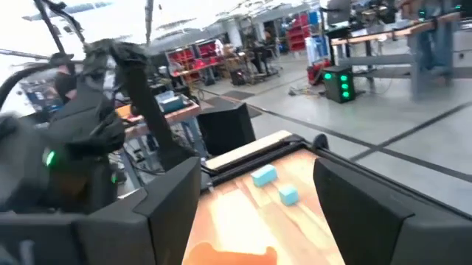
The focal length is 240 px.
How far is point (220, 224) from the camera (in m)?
0.520
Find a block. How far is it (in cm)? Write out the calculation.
Pixel: (264, 175)
Edges: (253, 181), (275, 170)
Apparent span = √((275 − 253)² + (181 − 170)²) = 25 px
Physical span ≈ 6.5 cm
Distance from the camera = focal length × physical span / apparent span = 240 × 6.5 / 25 = 62.4 cm
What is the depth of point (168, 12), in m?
4.943
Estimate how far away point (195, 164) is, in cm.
10.2
